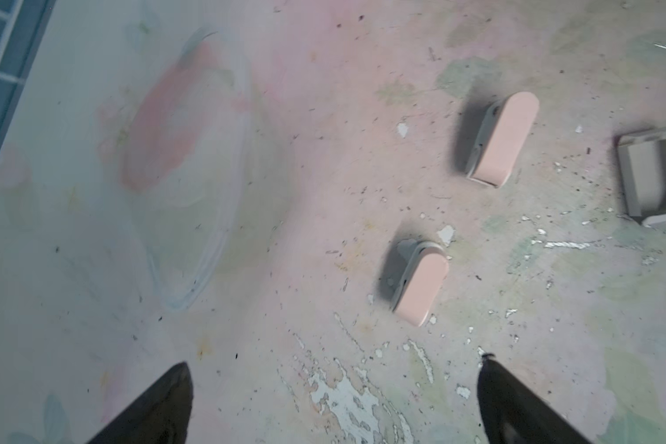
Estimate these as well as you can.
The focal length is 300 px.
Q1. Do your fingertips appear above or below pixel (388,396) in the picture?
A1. above

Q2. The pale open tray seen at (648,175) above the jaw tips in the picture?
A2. yes

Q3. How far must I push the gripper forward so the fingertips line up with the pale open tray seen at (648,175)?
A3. around 14.9 cm

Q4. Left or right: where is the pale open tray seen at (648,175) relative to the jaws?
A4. right

